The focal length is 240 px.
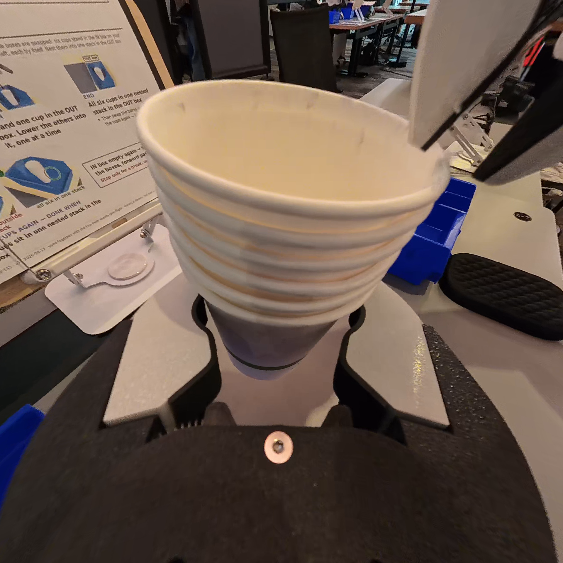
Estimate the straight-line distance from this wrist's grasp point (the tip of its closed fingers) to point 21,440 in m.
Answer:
0.270

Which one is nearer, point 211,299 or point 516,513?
point 516,513

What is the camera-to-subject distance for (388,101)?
3.909 feet

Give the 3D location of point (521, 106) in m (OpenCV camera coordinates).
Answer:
(1.107, -0.806, 1.090)

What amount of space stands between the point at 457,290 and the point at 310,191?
38.6cm

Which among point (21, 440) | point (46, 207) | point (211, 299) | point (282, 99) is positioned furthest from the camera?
point (46, 207)

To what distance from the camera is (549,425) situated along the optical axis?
284 millimetres

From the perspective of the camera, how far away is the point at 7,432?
7.49 inches

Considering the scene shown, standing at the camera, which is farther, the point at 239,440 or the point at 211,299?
the point at 211,299

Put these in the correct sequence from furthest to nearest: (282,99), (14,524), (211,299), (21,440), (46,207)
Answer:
(46,207), (21,440), (282,99), (211,299), (14,524)

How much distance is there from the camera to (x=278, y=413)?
287mm

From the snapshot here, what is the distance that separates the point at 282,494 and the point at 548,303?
0.534 meters

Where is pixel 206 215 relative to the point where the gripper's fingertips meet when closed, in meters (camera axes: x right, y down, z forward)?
(-0.015, -0.007, -0.093)

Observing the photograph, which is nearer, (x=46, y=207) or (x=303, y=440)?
(x=303, y=440)

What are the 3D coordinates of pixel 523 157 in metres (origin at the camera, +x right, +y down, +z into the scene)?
(0.059, -0.030, 0.058)

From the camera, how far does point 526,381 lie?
31.6 centimetres

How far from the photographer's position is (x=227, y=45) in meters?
0.698

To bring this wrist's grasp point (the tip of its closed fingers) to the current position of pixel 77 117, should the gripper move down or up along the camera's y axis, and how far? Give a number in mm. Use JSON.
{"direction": "up", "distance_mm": 168}

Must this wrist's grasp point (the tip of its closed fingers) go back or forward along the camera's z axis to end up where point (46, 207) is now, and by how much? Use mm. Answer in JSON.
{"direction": "forward", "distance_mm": 98}

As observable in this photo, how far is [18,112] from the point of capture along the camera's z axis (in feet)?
0.721

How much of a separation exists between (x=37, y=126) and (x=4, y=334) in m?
0.308

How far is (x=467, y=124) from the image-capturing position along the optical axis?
819 millimetres

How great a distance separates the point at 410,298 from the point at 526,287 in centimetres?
19.0

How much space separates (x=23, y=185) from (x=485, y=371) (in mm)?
580

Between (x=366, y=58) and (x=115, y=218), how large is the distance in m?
6.328

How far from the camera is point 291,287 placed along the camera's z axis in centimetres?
6.2

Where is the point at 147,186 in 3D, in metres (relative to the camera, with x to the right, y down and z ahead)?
(-0.177, -0.126, 0.312)
